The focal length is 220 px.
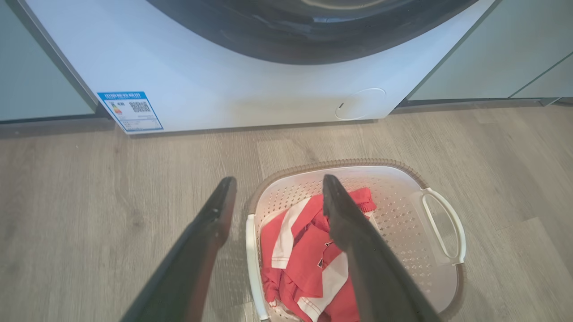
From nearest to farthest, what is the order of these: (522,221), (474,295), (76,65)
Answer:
(76,65)
(474,295)
(522,221)

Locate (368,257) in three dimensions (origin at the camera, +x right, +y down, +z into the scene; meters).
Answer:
(0.024, 0.030, 0.064)

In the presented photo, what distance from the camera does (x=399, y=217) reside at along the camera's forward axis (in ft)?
1.289

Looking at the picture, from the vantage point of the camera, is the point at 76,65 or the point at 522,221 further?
the point at 522,221

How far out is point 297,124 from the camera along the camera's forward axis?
54.6 centimetres

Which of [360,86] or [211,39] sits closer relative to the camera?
[211,39]

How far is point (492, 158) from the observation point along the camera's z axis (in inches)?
24.90

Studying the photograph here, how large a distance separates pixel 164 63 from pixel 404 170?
15.46 inches

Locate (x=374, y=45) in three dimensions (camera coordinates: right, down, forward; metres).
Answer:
(0.116, -0.142, 0.286)

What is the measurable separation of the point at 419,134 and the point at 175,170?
0.629 metres

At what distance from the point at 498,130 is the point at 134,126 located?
102.9 cm

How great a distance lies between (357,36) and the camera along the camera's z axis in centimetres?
27.2

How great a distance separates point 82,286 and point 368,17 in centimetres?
56.4

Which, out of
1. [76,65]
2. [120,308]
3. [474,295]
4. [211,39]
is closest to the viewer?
[211,39]

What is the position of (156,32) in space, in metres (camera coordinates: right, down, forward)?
(-0.152, -0.143, 0.254)

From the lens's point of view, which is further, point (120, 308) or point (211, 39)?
point (120, 308)

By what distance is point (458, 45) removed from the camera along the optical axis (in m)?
0.397

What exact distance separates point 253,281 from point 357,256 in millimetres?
202

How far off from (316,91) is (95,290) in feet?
1.622

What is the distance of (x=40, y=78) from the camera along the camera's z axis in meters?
0.285

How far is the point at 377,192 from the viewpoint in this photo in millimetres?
413

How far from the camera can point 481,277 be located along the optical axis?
0.457 metres

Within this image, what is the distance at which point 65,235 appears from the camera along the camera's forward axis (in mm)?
357
